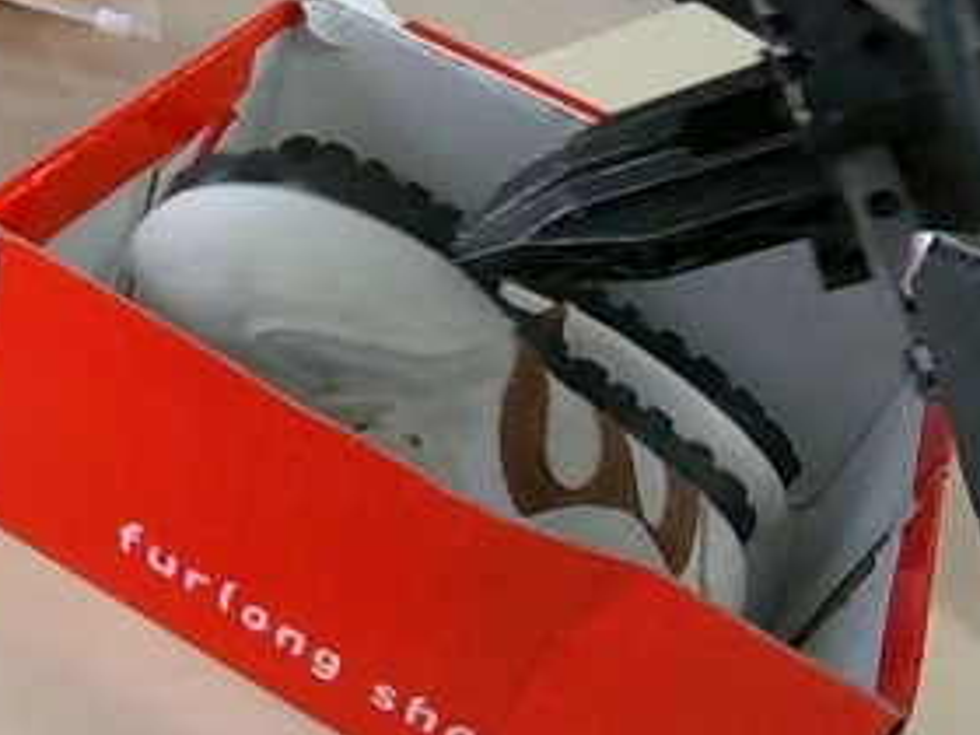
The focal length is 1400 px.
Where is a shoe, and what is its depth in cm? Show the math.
Pixel: (334, 306)
Opposite edges: (154, 210), (753, 529)
Apparent span = sqrt((753 - 154)**2 + (529 - 210)**2) = 679 px
Physical span ~ 14.1 cm
Distance from the camera = focal length * physical span / apparent span = 1400 * 14.1 / 679 = 29.1 cm
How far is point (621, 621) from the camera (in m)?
0.234
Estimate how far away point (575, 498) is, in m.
0.273
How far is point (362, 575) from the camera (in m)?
0.255
